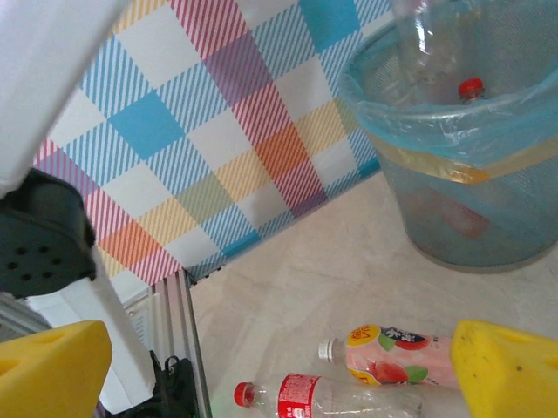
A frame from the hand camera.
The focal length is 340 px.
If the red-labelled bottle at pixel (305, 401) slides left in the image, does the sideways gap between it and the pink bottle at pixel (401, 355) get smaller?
no
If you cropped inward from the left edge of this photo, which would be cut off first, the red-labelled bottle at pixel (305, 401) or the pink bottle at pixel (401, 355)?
the red-labelled bottle
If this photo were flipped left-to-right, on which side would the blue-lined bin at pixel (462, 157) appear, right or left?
left
